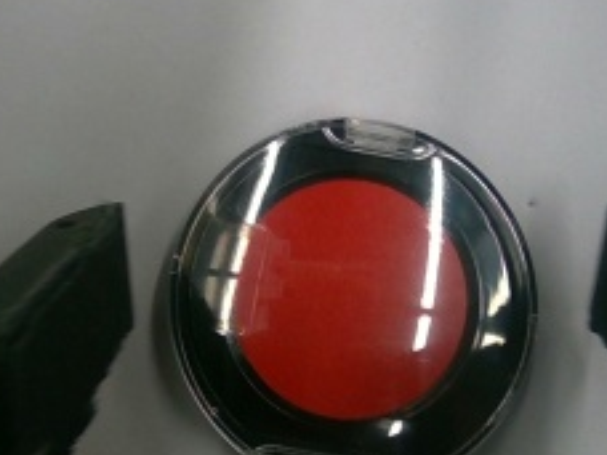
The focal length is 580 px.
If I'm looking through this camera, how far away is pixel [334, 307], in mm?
The camera is 102 mm from pixel [334, 307].
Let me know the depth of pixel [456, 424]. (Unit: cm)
Looks like 10.0 cm.
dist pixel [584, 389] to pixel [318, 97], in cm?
Roughly 7.6 cm in a straight line.
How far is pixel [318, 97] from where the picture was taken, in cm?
11.7 cm or so.
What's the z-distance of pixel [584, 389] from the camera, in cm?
The depth is 10.9 cm.
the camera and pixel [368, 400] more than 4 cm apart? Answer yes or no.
Yes
